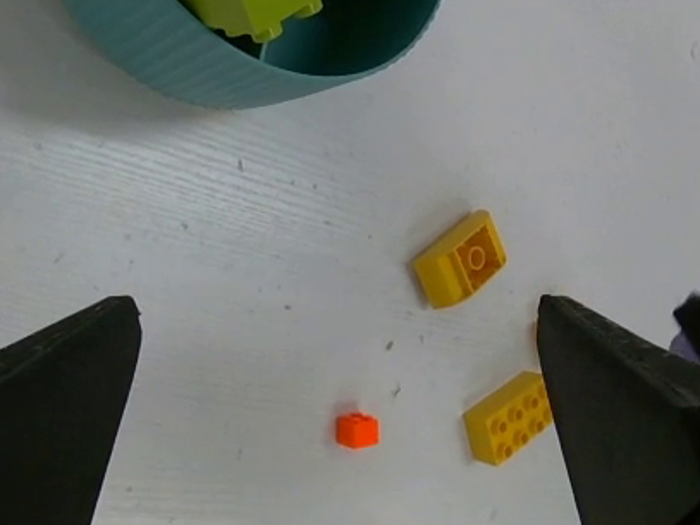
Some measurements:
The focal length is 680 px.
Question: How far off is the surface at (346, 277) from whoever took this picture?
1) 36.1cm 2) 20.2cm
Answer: 1) 36.1cm

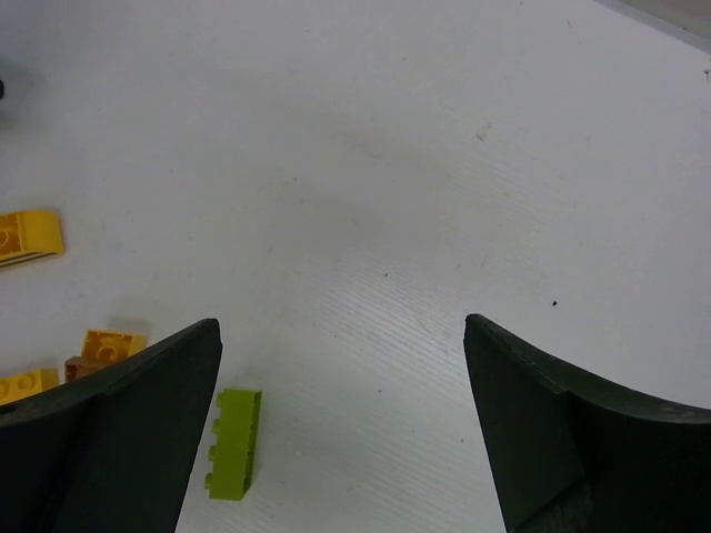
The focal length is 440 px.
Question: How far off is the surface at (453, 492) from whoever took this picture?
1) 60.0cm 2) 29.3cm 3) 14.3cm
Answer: 2) 29.3cm

